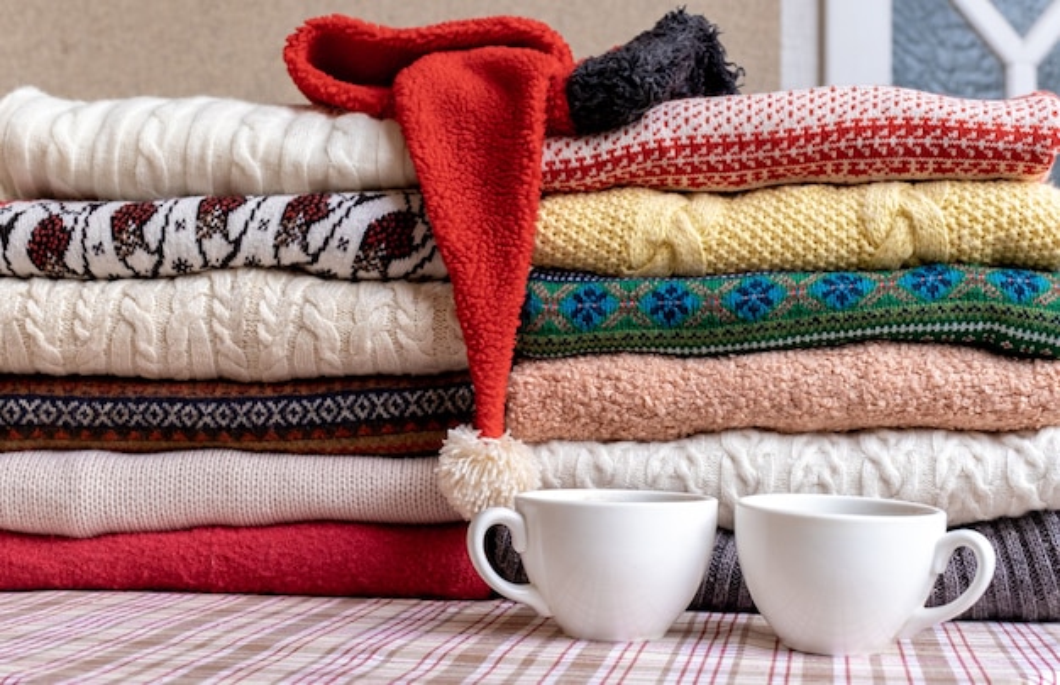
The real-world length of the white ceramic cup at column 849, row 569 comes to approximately 11.1 centimetres.
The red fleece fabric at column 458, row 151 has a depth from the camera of 98.2 centimetres.
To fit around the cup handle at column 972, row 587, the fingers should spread 2.7 centimetres.
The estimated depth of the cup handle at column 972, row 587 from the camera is 83.0 centimetres.
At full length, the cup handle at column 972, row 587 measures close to 5.6 centimetres.
